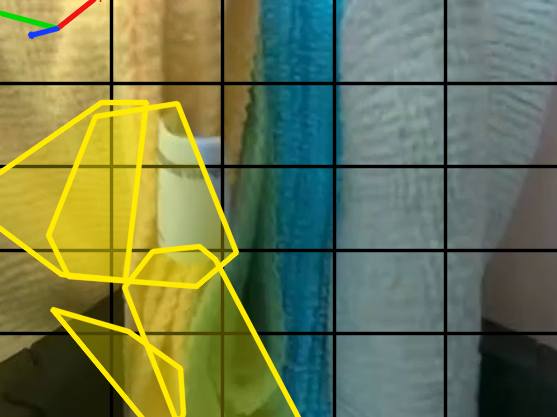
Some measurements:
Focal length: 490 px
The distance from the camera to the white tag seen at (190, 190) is 72 mm.
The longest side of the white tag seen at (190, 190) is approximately 19 mm.
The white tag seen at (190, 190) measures 11 mm across.
